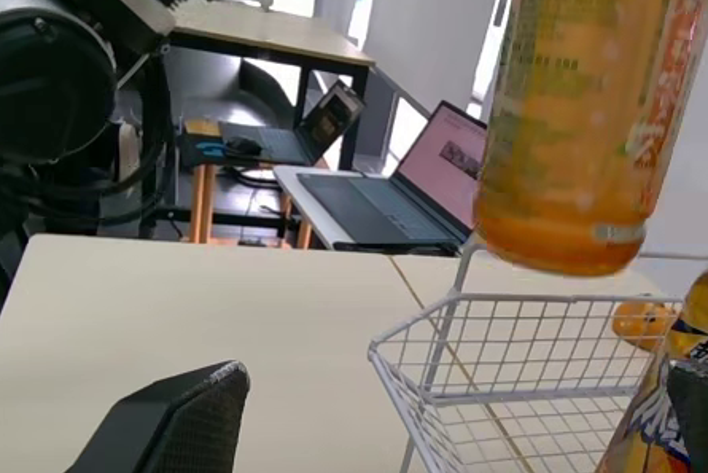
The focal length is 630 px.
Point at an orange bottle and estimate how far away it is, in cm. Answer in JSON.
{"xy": [610, 18], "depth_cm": 14.7}
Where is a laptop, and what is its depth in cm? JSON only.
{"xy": [412, 209], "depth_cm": 129.2}
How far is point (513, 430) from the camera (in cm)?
51.5
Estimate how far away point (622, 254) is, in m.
0.174
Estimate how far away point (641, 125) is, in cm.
15.8
